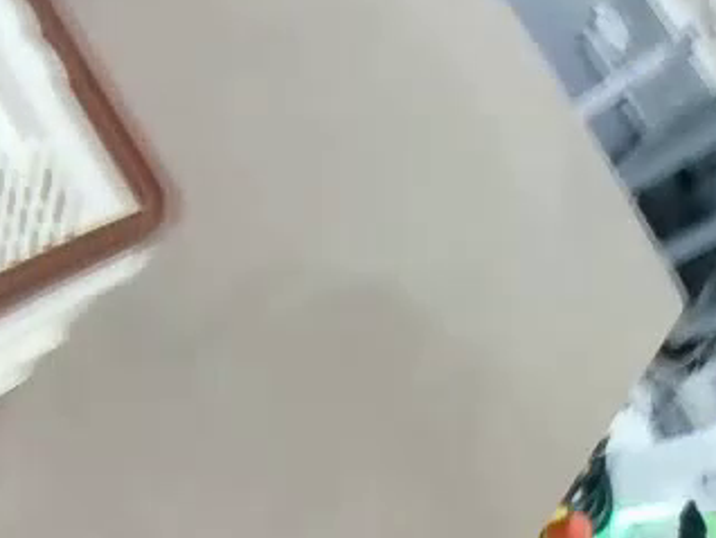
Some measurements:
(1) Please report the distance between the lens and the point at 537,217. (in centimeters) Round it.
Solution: Around 88 cm
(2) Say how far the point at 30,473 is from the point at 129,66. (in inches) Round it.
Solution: Around 12 in
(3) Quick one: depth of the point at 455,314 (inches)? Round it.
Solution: Around 29 in
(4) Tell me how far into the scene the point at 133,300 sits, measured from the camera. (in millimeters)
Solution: Around 518 mm
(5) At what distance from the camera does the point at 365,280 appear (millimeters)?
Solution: Around 666 mm
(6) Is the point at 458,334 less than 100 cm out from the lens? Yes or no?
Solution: Yes
